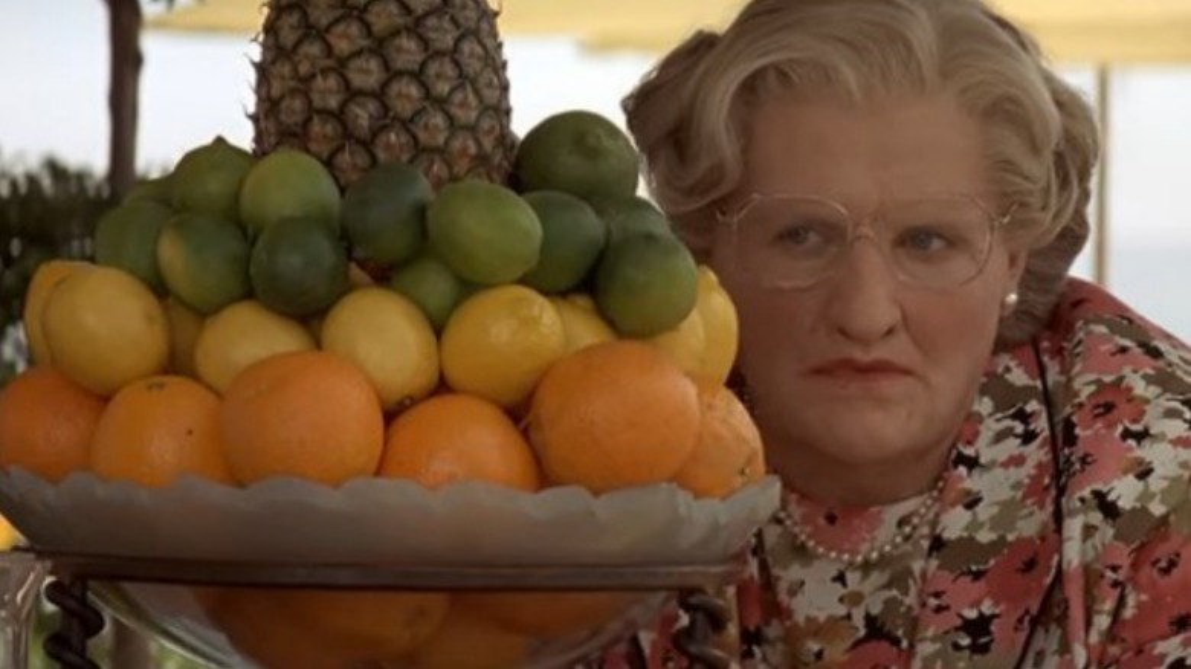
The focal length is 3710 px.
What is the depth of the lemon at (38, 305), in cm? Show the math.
Opposite edges: (76, 260), (34, 364)
Physical size ≈ 5.5 cm
Size in the image = sqrt((76 - 34)^2 + (364 - 260)^2) = 112 px
Distance from the camera = focal length * physical size / size in the image = 3710 * 5.5 / 112 = 182.2 cm
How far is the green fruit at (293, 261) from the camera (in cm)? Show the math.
Opposite edges: (298, 217), (298, 318)
Physical size ≈ 4.7 cm
Size in the image = 318 - 217 = 101 px
Distance from the camera = focal length * physical size / size in the image = 3710 * 4.7 / 101 = 172.6 cm
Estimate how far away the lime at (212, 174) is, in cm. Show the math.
Opposite edges: (221, 137), (200, 211)
Physical size ≈ 3.8 cm
Size in the image = sqrt((221 - 200)^2 + (211 - 137)^2) = 77 px
Distance from the camera = focal length * physical size / size in the image = 3710 * 3.8 / 77 = 183.1 cm
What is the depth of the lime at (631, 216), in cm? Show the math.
Opposite edges: (592, 201), (671, 234)
Physical size ≈ 4.2 cm
Size in the image = sqrt((671 - 592)^2 + (234 - 201)^2) = 86 px
Distance from the camera = focal length * physical size / size in the image = 3710 * 4.2 / 86 = 181.2 cm
